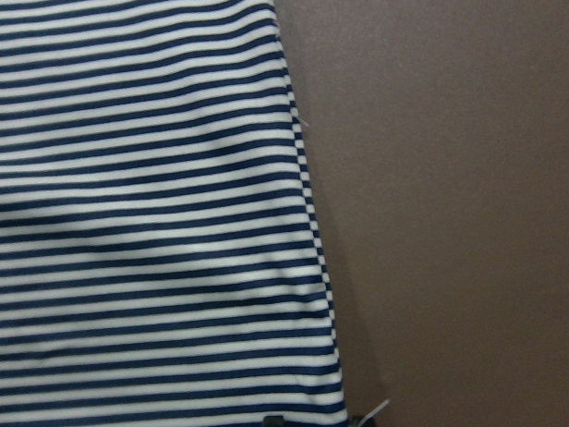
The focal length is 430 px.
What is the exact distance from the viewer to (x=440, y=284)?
0.16 meters

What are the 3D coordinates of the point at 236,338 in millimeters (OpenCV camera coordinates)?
(-17, 45, 155)

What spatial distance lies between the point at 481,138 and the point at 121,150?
0.455ft

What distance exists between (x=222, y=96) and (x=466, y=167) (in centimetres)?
9.7

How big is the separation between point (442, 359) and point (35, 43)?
0.661ft

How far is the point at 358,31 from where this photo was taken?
166 millimetres

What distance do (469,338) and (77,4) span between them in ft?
0.66

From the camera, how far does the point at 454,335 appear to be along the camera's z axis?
0.16 metres

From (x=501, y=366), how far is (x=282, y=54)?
14.2 centimetres

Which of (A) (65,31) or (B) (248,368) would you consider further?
(A) (65,31)

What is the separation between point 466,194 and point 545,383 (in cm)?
7.3

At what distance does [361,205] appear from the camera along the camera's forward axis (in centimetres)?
16.0

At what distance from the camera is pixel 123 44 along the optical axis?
17.3 centimetres

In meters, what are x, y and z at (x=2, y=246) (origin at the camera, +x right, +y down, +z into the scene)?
(-0.109, 0.013, 0.163)

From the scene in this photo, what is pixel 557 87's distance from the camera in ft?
0.54

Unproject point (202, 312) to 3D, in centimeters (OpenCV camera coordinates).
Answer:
(-3.0, 3.7, 15.7)

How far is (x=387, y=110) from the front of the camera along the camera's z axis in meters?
0.16

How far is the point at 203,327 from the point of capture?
156 mm

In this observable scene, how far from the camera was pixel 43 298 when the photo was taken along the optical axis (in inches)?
6.33
